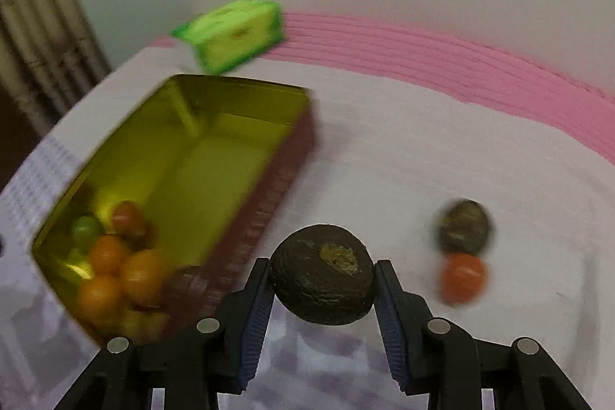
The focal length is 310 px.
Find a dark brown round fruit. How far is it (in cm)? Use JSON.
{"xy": [321, 269], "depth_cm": 10.4}
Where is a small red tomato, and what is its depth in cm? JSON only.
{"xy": [463, 280], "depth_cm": 16.1}
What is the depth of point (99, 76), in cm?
93.4
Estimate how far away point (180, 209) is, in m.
0.242
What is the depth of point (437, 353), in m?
0.067
